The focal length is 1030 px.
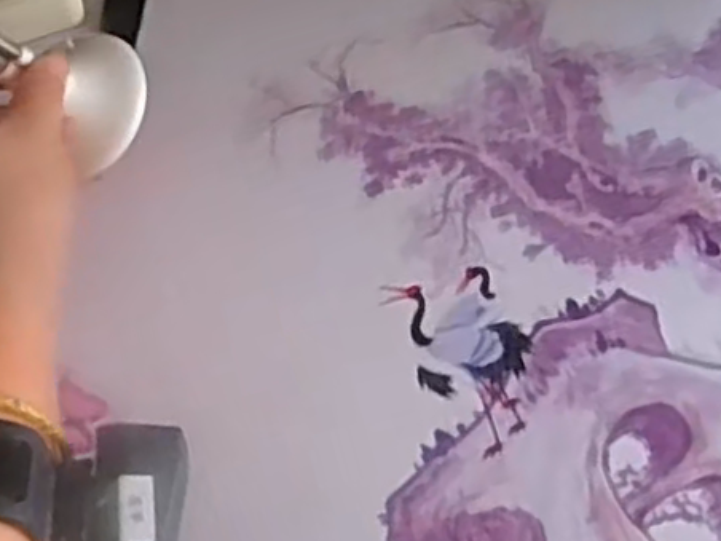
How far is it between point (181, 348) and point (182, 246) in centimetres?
4.9

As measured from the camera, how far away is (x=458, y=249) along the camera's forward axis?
48.3cm

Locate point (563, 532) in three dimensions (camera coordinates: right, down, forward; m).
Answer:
(0.084, 0.108, 0.439)

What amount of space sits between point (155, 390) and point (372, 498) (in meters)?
0.11

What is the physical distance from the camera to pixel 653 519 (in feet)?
1.45

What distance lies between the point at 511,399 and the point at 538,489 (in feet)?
0.13

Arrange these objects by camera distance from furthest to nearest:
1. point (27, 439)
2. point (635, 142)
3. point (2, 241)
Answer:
point (635, 142), point (2, 241), point (27, 439)

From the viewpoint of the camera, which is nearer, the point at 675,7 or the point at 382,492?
the point at 382,492

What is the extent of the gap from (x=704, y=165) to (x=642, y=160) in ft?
0.10

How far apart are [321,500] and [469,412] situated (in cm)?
7.4

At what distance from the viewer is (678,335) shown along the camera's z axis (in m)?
0.47

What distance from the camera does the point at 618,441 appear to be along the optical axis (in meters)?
0.45

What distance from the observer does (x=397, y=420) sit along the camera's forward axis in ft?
1.49

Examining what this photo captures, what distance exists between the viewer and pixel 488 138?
503 mm

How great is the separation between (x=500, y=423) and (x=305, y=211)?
0.431ft

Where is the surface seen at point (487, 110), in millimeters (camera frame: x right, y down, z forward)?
(62, -79, 509)

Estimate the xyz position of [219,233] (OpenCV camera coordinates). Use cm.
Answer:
(-6.7, -1.8, 48.1)

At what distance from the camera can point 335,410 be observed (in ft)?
1.50

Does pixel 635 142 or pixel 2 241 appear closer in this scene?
pixel 2 241

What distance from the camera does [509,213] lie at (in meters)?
0.49

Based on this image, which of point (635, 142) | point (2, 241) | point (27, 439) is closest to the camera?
point (27, 439)

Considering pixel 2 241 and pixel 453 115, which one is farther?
pixel 453 115

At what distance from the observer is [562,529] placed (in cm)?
43.9
